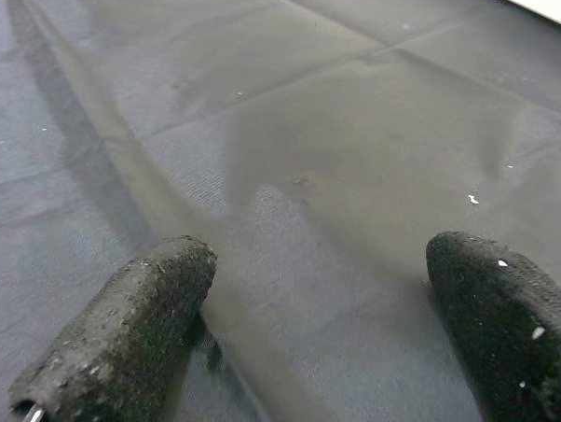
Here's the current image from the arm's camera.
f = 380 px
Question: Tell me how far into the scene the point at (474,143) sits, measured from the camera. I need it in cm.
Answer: approx. 17 cm

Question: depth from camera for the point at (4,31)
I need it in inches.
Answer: approx. 10 in

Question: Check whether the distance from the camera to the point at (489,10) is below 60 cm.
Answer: yep

